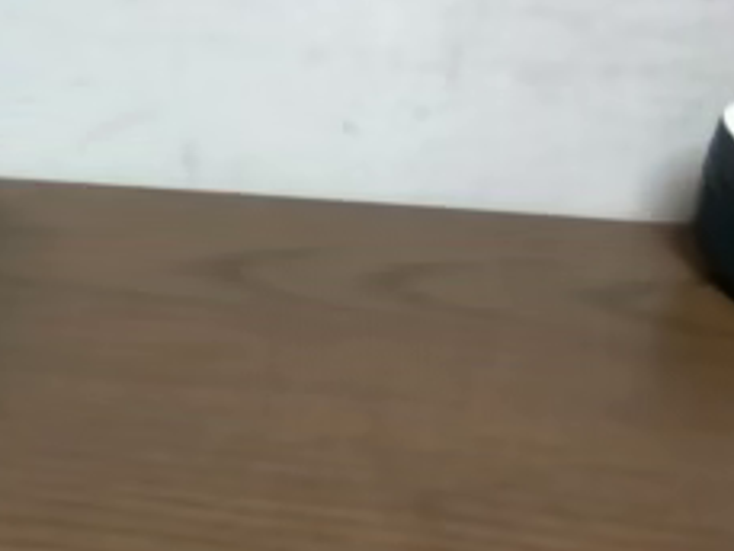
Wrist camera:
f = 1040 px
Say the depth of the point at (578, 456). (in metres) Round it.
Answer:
About 0.42 m from the camera.
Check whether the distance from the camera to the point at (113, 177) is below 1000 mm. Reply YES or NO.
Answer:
YES
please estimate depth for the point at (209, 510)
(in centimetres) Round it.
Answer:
The camera is 36 cm from the point at (209, 510).
